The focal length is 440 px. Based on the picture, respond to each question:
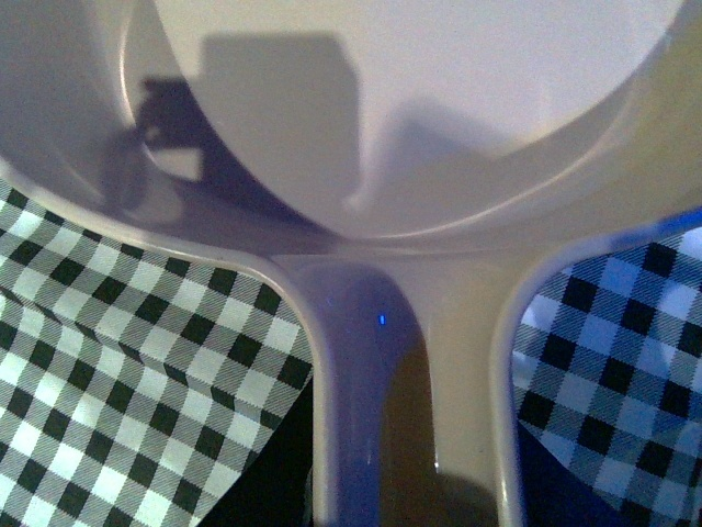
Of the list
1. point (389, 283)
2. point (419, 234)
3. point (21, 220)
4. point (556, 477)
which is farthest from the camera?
point (21, 220)

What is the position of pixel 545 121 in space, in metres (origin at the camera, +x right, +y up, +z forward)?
(0.061, 0.047, 0.137)

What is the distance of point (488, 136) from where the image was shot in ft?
0.450

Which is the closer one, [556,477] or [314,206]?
[556,477]

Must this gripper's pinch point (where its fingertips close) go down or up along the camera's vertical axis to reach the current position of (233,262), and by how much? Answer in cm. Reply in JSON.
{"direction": "up", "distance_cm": 2.3}

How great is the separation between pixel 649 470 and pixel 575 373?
0.037 m

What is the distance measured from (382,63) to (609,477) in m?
0.154

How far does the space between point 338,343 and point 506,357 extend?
0.088 ft

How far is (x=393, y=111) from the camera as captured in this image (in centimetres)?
14.0

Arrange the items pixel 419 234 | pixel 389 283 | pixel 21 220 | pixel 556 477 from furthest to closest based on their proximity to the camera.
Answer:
pixel 21 220 > pixel 419 234 > pixel 389 283 > pixel 556 477

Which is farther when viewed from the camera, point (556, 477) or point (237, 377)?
point (237, 377)

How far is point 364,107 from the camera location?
0.464 feet

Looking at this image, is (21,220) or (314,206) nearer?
(314,206)

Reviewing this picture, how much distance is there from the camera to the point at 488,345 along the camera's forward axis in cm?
7.0

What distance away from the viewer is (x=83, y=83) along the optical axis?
145mm

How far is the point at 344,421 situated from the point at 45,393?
0.529 feet

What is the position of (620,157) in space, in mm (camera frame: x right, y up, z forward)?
(82, 34, 131)

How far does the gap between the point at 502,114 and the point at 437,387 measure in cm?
9.8

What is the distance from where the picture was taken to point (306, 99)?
0.144 m

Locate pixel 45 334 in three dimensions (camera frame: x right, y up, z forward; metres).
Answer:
(-0.123, -0.026, 0.175)

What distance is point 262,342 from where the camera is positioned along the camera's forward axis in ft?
0.525

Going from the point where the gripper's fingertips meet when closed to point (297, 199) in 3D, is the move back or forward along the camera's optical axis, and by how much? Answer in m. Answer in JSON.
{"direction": "forward", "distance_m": 0.041}

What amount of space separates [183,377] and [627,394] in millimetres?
153

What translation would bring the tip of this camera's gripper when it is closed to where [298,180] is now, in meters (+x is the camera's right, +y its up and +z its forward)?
(-0.026, 0.050, 0.041)

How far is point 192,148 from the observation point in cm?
14.8

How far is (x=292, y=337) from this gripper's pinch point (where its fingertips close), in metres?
0.066

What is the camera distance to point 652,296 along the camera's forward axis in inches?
5.77
